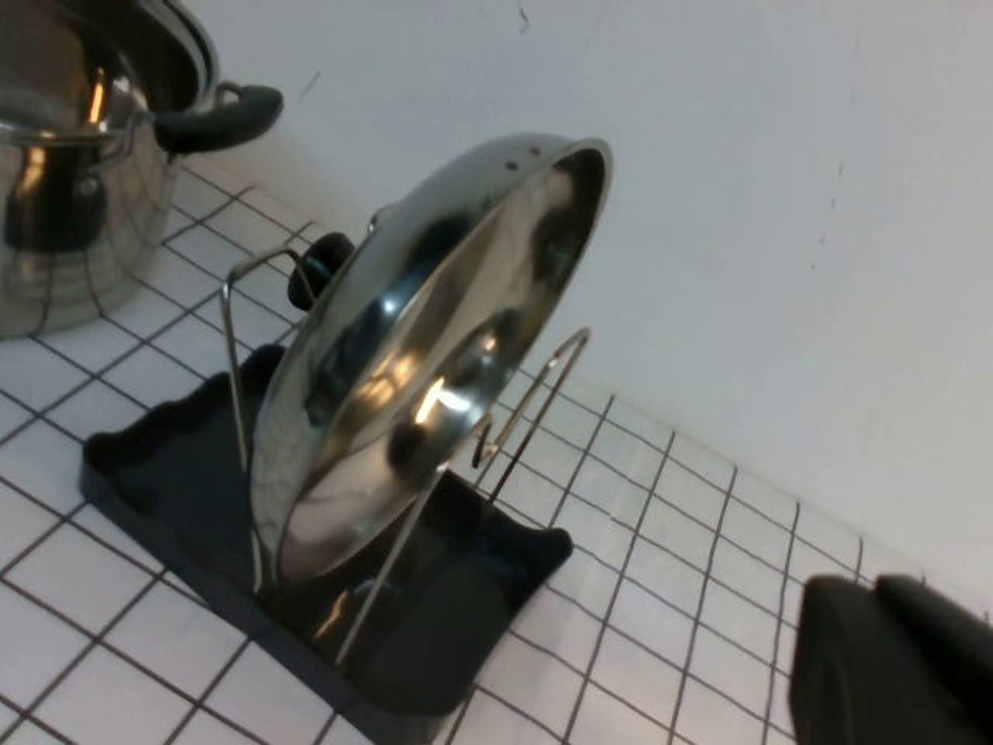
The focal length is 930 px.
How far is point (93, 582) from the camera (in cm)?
40.1
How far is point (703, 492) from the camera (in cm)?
63.0
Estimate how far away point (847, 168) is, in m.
0.541
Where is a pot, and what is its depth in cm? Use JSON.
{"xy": [112, 93], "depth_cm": 56.7}
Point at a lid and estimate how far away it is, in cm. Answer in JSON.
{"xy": [436, 348], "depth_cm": 42.6}
